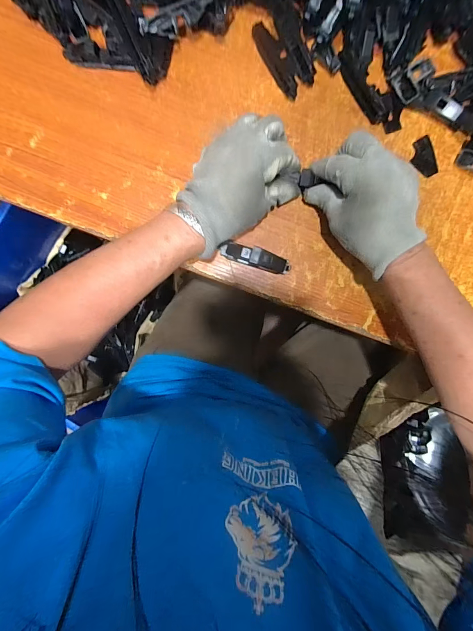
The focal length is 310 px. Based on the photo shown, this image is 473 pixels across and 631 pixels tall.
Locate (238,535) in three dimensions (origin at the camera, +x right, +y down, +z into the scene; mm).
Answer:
(1, 168, 237)

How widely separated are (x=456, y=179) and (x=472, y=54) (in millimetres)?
125

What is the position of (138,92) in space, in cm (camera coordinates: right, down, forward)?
(-10.5, -24.1, 33.6)

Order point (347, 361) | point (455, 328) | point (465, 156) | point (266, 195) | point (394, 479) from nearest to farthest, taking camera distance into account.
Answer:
1. point (455, 328)
2. point (266, 195)
3. point (465, 156)
4. point (347, 361)
5. point (394, 479)

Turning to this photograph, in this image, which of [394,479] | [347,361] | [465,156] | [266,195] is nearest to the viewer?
[266,195]

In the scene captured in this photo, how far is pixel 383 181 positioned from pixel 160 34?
26.4 cm

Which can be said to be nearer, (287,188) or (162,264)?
(162,264)

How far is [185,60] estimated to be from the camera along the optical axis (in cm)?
33.7

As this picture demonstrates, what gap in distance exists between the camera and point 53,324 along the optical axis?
0.886ft

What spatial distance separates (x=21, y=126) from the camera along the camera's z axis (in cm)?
33.4

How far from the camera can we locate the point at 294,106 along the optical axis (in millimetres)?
343

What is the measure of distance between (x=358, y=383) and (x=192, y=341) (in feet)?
0.864

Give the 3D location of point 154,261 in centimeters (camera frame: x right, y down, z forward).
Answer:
(-7.5, -5.0, 28.7)

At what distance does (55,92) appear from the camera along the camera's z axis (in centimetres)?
33.2

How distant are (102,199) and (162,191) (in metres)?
0.066

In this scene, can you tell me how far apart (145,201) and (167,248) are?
0.302ft

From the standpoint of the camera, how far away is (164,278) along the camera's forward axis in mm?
302

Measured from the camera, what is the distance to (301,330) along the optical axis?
52.6cm

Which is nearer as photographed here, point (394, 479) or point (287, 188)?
point (287, 188)

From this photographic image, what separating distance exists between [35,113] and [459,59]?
46.4 cm

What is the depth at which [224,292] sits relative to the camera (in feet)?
1.519

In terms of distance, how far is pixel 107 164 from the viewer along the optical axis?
33.9 centimetres

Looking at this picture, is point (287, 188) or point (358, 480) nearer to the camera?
point (287, 188)
